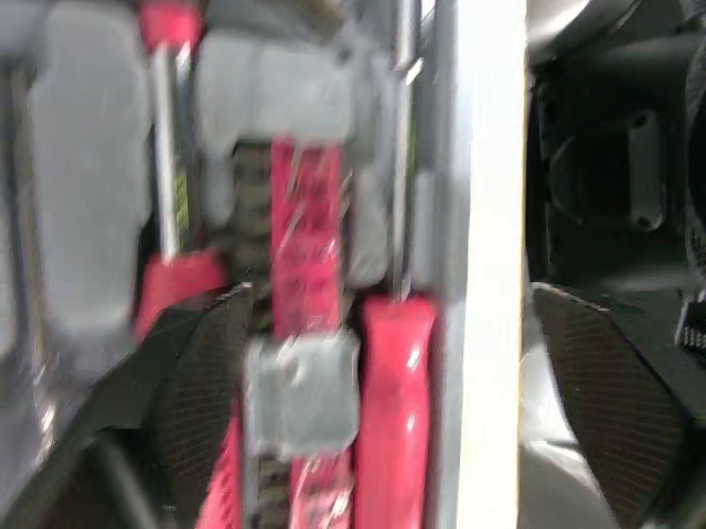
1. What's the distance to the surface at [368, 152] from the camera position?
About 10.9 cm.
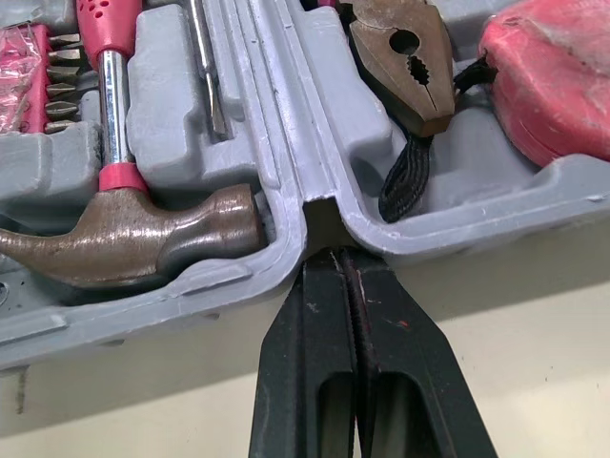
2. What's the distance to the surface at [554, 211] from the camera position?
About 7.5 cm.
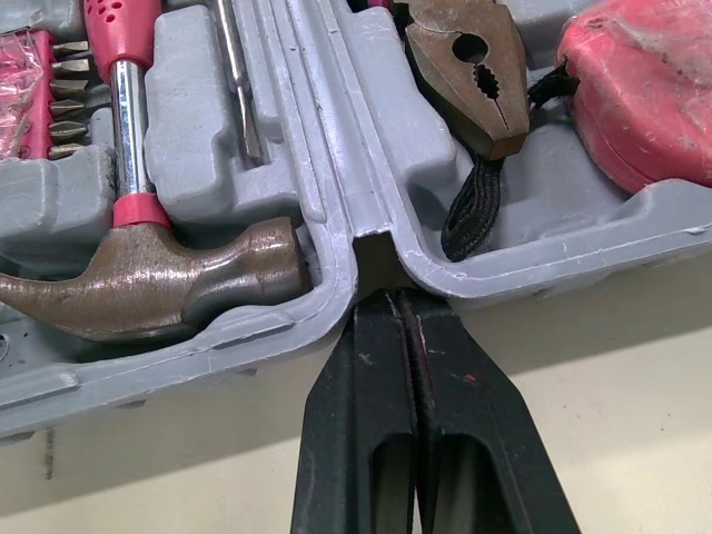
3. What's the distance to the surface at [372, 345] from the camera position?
About 7.3 cm.
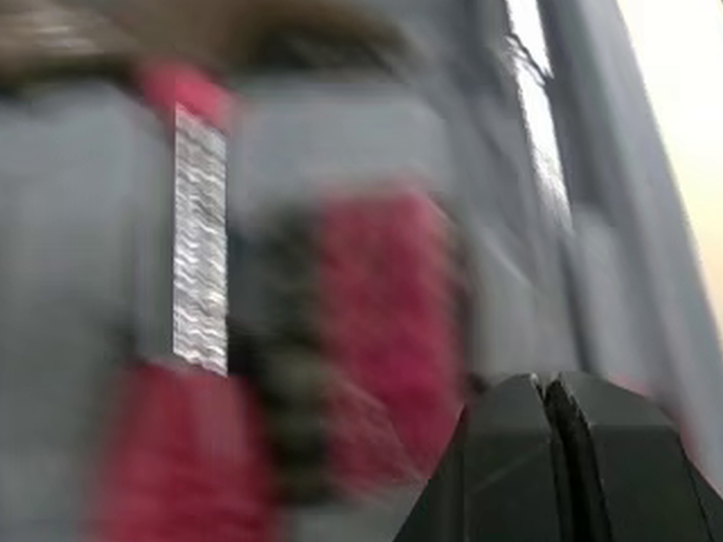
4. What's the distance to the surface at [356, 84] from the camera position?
About 14.4 cm.
